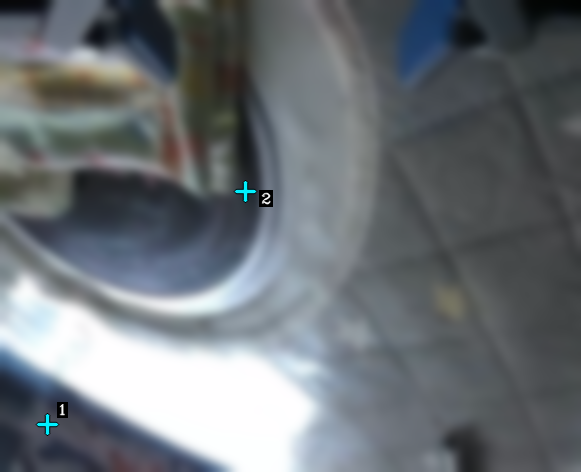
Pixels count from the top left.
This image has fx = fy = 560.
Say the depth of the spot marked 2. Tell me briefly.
Roughly 24.8cm from the viewpoint.

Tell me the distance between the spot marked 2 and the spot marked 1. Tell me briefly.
Somewhere around 178.9cm.

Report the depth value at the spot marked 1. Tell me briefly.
Around 169.5cm.

